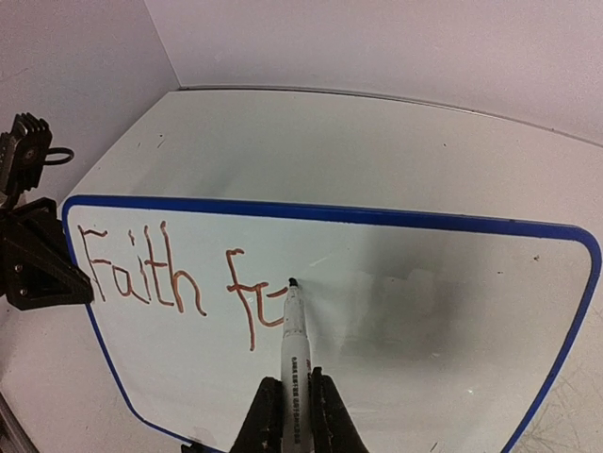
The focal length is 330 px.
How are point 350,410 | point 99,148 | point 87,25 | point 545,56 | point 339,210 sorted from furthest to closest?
point 99,148, point 87,25, point 545,56, point 350,410, point 339,210

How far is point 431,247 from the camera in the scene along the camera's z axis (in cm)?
11.7

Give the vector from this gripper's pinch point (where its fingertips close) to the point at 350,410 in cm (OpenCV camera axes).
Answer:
(2.8, 4.9, 6.4)

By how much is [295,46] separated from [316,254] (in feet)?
1.822

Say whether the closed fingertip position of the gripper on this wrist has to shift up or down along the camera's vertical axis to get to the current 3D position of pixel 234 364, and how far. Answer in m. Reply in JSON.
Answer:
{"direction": "down", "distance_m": 0.026}

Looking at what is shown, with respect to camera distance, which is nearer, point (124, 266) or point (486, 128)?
point (124, 266)

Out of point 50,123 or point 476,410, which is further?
point 50,123

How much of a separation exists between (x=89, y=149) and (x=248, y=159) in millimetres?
399

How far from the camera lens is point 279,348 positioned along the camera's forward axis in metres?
0.155

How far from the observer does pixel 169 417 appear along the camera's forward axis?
22.2cm

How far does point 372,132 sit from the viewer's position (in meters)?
0.463

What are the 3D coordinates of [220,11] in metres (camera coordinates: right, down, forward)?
(-0.152, -0.438, 0.551)

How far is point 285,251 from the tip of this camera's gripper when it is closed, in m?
0.058

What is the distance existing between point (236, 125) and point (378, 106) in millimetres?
247

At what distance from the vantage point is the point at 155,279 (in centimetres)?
16.4

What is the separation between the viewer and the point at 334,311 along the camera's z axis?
0.451 ft

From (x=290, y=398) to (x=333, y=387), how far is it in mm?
12

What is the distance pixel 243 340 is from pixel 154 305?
58 millimetres

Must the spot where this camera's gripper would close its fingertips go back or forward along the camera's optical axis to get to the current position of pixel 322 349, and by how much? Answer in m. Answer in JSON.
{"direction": "forward", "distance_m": 0.053}

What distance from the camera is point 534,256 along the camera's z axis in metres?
0.105

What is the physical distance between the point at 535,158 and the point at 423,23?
268mm

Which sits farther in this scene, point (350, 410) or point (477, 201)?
point (477, 201)

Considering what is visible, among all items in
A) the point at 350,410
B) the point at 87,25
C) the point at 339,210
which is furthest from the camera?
the point at 87,25

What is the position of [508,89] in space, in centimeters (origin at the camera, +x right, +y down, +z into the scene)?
(35.4, -22.8, 42.4)

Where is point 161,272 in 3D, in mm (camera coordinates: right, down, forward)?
(-70, 24, 161)

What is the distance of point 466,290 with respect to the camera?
0.118 meters

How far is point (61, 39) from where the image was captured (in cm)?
44.8
